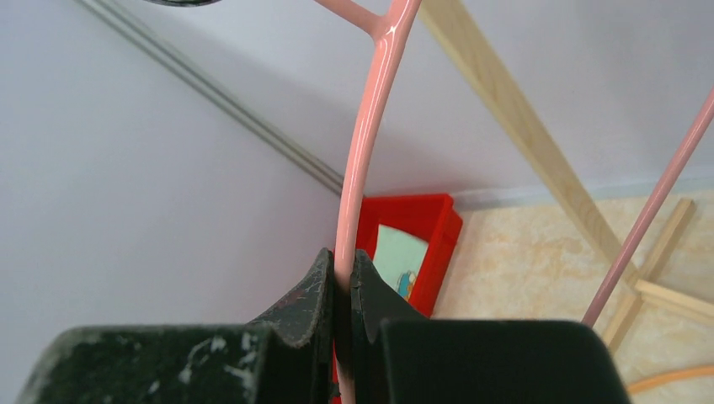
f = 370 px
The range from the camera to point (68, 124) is 23.2 in.
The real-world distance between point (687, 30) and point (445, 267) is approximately 18.7 in.
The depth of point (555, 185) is 12.6 in.
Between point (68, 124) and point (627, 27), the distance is 31.0 in.
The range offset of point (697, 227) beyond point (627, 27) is 3.1 in.
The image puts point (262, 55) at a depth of 24.1 in.
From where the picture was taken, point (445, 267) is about 27.5 in away.
